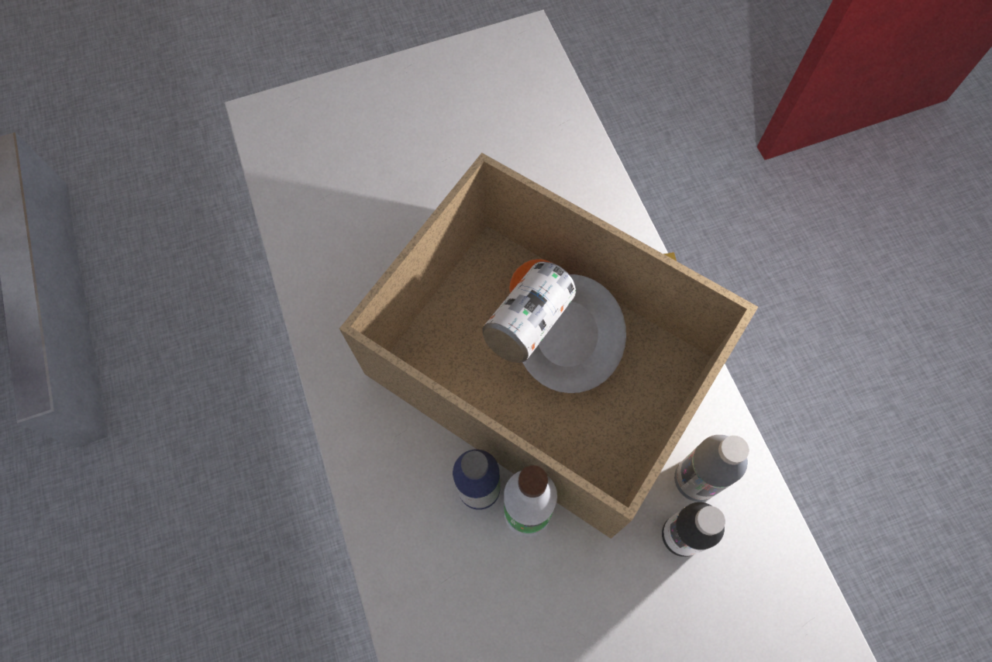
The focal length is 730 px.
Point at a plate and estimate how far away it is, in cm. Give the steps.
Position in the image: (581, 341)
Edges: (556, 390), (609, 290)
Size in pixels = sqrt((609 - 556)^2 + (390 - 290)^2) = 113 px
Physical size: about 15.3 cm
Depth = focal length * physical size / size in pixels = 730 * 15.3 / 113 = 98.8 cm
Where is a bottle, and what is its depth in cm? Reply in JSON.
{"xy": [694, 529], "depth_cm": 82.5}
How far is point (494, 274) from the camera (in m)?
1.082
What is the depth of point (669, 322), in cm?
102.0
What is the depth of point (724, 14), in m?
2.267
